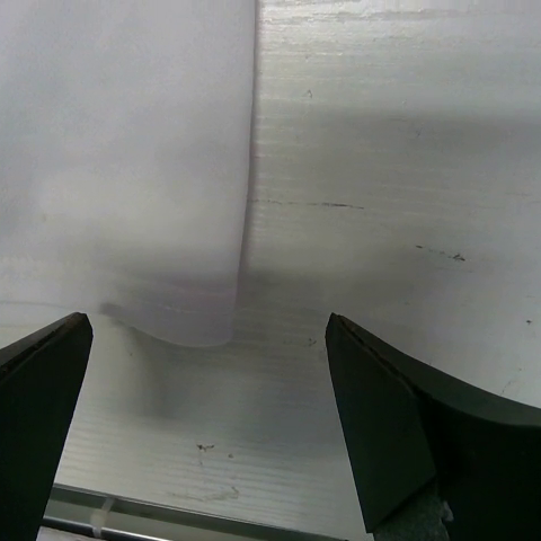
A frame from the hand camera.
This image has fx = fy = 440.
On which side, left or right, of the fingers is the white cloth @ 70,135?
Left, as far as I can tell.
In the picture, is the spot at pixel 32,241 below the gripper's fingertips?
No.
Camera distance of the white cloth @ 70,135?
Its depth is about 14.5 cm.
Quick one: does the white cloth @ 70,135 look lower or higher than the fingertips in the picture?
The white cloth @ 70,135 is higher in the picture.
